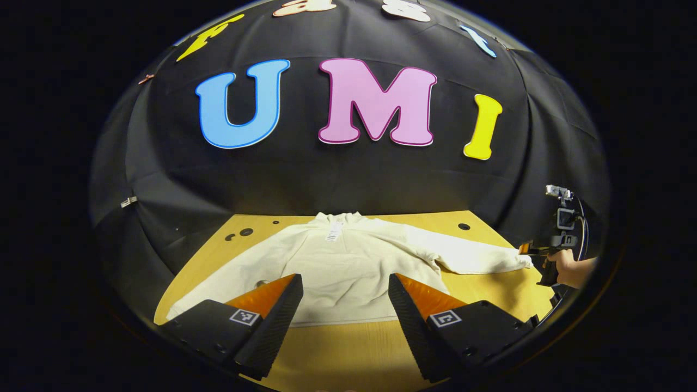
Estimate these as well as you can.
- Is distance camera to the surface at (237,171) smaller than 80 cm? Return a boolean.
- True
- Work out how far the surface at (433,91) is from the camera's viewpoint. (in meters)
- 0.393 m
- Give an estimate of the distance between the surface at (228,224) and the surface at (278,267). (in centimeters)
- 41.5 cm
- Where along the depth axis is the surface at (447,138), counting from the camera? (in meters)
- 0.477 m
